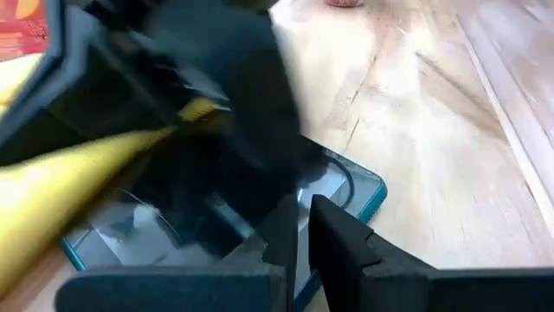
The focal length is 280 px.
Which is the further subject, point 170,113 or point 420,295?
point 170,113

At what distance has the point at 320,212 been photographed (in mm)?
89

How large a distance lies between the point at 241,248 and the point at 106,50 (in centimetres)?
10.6

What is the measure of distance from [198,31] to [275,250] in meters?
0.064

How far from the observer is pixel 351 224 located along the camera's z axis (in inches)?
3.12

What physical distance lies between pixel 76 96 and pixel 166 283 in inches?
4.89

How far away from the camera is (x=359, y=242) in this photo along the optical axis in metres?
0.068

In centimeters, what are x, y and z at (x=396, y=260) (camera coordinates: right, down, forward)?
(2.5, 2.2, 6.0)

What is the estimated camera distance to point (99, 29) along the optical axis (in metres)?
0.114

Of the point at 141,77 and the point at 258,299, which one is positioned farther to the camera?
the point at 141,77

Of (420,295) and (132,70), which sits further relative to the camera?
(132,70)

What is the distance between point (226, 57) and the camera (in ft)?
0.269

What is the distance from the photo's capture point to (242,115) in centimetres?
9.0

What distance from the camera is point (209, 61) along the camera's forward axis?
0.267ft

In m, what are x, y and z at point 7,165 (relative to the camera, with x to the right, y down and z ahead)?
(-0.117, 0.003, 0.119)

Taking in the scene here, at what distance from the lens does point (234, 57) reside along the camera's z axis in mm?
82

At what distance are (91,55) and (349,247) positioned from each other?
0.126 metres
